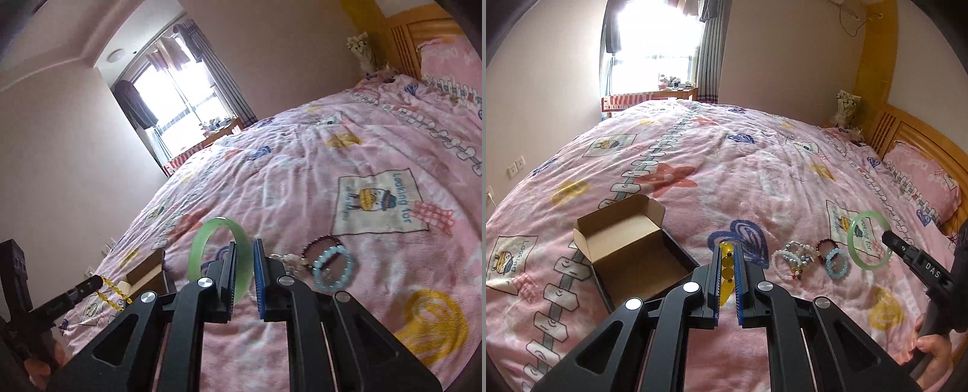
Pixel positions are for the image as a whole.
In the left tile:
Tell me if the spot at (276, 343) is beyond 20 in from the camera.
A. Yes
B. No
B.
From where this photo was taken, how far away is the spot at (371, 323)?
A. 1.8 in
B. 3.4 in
A.
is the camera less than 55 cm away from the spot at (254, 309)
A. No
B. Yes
B.
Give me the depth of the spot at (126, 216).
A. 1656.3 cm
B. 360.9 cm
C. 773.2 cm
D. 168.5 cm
D.
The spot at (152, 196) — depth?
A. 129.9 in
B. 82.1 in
B.
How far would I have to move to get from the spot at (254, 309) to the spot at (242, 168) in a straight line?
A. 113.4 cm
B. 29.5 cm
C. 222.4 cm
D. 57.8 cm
D.
